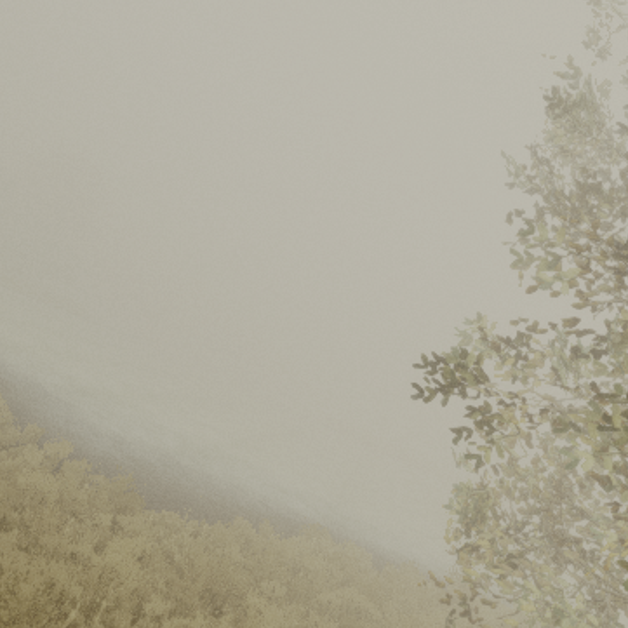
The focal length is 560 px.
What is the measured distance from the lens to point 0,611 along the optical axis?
18.0ft

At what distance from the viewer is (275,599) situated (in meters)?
10.4

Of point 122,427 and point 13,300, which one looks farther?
point 13,300

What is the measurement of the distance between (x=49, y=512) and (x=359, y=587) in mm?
6363

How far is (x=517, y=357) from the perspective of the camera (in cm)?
688

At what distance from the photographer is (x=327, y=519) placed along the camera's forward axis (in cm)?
1921

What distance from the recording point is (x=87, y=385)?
22.9m

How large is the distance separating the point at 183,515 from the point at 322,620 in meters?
4.29

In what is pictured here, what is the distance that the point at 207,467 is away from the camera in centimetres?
1849

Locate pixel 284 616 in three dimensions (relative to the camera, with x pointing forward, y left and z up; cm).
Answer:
(962, 52, -475)

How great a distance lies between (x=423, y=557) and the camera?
20443mm

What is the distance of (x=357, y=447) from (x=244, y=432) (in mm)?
23695

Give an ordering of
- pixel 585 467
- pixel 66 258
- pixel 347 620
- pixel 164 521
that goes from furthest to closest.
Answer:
pixel 66 258 → pixel 164 521 → pixel 347 620 → pixel 585 467

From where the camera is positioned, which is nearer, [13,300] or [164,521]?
[164,521]

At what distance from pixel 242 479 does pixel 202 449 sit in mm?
2586

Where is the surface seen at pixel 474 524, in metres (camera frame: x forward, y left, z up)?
(8.83, -2.29, -3.01)

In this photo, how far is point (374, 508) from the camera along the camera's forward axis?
87.4 ft

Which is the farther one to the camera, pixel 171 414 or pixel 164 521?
pixel 171 414

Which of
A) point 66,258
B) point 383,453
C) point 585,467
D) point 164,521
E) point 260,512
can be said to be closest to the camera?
point 585,467
